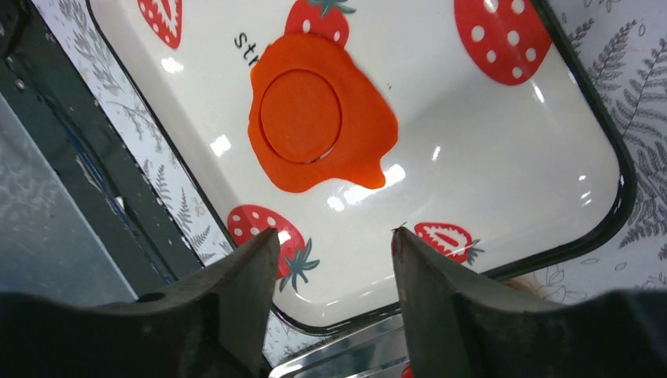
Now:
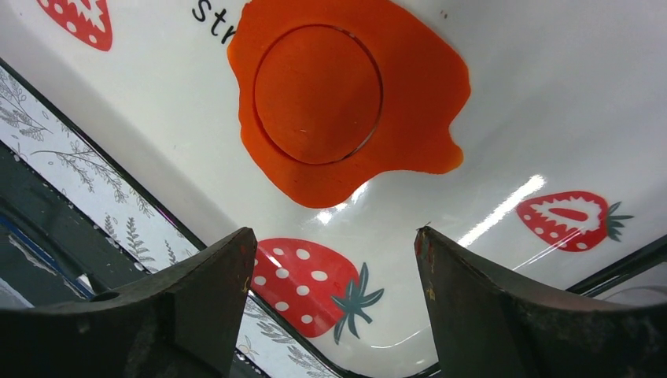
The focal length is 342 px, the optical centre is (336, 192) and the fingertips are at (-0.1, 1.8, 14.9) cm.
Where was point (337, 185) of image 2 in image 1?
[302, 180]
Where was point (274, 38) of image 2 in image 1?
[281, 72]
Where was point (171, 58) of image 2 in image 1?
[214, 66]
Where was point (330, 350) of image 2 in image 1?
[275, 294]
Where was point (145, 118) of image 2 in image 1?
[188, 101]
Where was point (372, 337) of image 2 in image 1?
[305, 293]
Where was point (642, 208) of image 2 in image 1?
[492, 247]
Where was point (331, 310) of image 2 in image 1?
[282, 267]
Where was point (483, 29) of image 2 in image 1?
[411, 101]
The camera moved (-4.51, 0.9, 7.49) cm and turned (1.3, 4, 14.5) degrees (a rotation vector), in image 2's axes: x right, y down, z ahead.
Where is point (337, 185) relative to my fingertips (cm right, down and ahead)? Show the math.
Same point in image 1: (302, 180)
Lens distortion: small
Corrected for the turn = (302, 180) rotated by (-1.3, -4, -14.5) degrees = (277, 200)
Shift in x = 277 − 337 = -60 px
Pixels from centre = 277 − 336 = -59 px
Depth = (focal length × move right − pixels from centre × move ahead) ÷ shift = (342 × (-4.51) − (-59) × 7.49) ÷ (-60) = (-1542.42 − (-441.91)) ÷ (-60) = -1100.51 ÷ (-60) = 18.3 cm
Right of the camera = (x − centre x) × depth ÷ focal length = (337 − 336) × 18.3 ÷ 342 = 0.1 cm
Down from the camera = (y − centre y) × depth ÷ focal length = (185 − 192) × 18.3 ÷ 342 = -0.4 cm
Offset = (right, down, depth) − fingertips = (0.1, -0.4, 18.3) − (-0.1, 1.8, 14.9) = (0.2, -2.2, 3.4) cm
Between the fingers? no
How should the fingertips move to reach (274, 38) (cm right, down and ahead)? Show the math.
Same point in image 1: (281, 72)
Lens distortion: small
Corrected for the turn = (281, 72) rotated by (-1.3, -4, -14.5) degrees = (229, 99)
Shift in y = 99 − 38 = 61 px
Pixels from centre = 99 − 192 = -93 px
Depth = (focal length × move down − pixels from centre × move ahead) ÷ shift = (342 × 0.9 − (-93) × 7.49) ÷ 61 = (307.8 − (-696.57)) ÷ 61 = 1004.37 ÷ 61 = 16.5 cm
Right of the camera = (x − centre x) × depth ÷ focal length = (274 − 336) × 16.5 ÷ 342 = -3.0 cm
Down from the camera = (y − centre y) × depth ÷ focal length = (38 − 192) × 16.5 ÷ 342 = -7.4 cm
Offset = (right, down, depth) − fingertips = (-3.0, -7.4, 16.5) − (-0.1, 1.8, 14.9) = (-2.9, -9.2, 1.6) cm
Between the fingers? no
